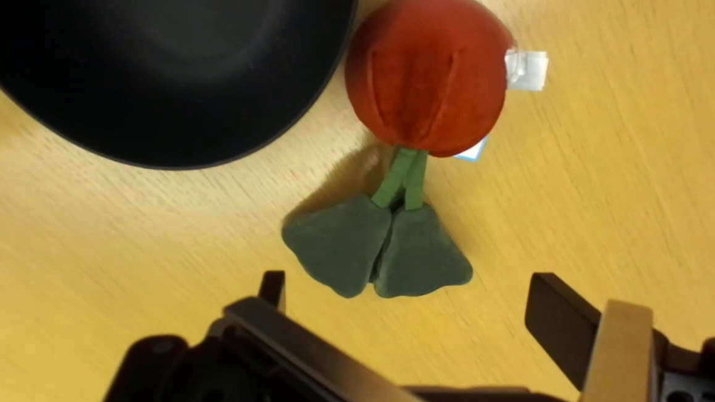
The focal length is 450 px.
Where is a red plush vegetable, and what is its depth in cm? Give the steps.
Location: (426, 71)
Edge pixels: (347, 62), (506, 85)
Span in the image = √((506 - 347)² + (85 - 62)²) = 161 px
True span ≈ 7.8 cm
Depth = focal length · true span / span in the image = 450 · 7.8 / 161 = 21.8 cm
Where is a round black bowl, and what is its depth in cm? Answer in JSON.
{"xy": [169, 81], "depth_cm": 26.0}
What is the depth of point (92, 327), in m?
0.358
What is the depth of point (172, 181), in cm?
29.7
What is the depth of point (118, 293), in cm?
34.2
